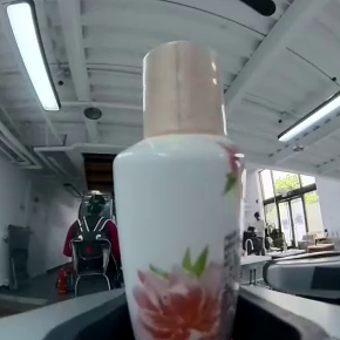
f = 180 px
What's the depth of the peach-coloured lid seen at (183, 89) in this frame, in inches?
2.8 in.

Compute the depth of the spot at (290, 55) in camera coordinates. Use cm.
155.8 cm.

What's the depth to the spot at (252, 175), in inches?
218.9 in.

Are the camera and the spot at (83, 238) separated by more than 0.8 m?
Yes.

